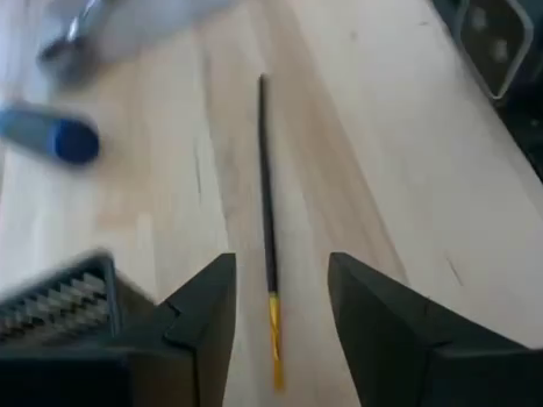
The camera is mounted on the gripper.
| distance, fingertips to the thin dark-handled paintbrush at [268, 209] | 3 in |
